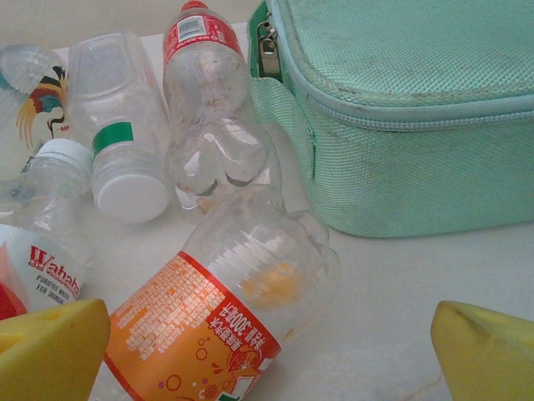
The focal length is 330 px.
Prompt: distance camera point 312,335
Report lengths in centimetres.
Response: 15.2 cm

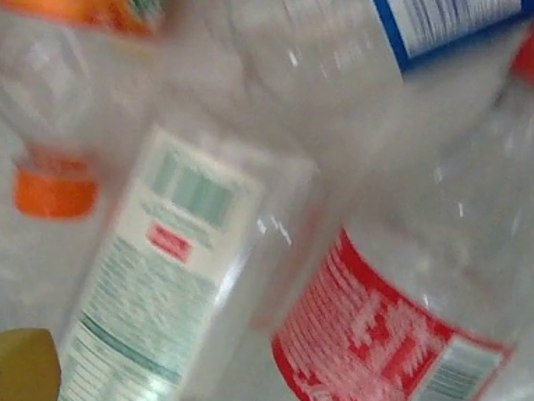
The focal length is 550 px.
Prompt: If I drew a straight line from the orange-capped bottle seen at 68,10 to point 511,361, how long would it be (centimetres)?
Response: 19.5 cm

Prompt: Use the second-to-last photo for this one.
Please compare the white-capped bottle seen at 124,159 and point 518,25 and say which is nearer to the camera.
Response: Point 518,25

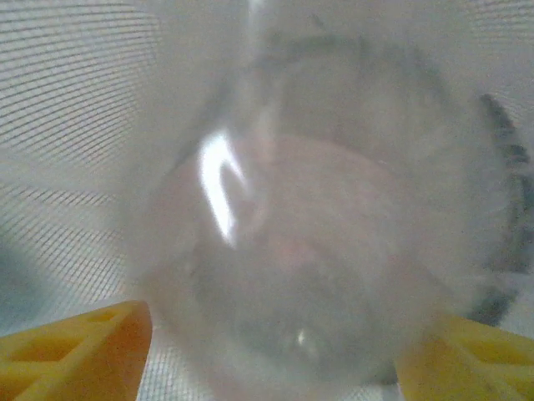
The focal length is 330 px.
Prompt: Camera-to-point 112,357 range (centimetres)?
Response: 7.3 cm

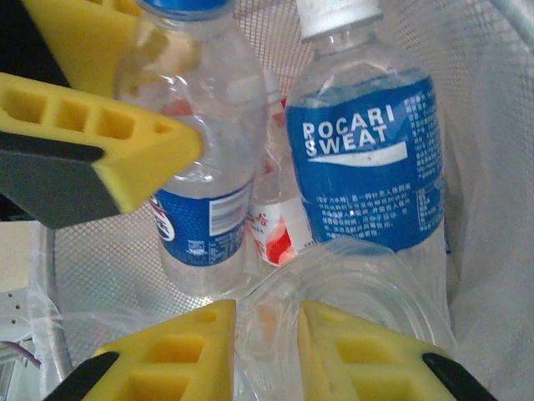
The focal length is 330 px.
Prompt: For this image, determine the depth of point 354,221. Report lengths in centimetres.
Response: 13.8 cm

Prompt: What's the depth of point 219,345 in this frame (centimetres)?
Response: 6.7 cm

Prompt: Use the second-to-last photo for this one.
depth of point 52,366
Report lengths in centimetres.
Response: 6.0 cm

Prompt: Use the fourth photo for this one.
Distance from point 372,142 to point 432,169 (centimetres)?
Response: 3.0 cm

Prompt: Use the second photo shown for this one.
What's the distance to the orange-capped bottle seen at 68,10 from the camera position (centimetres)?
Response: 18.0 cm

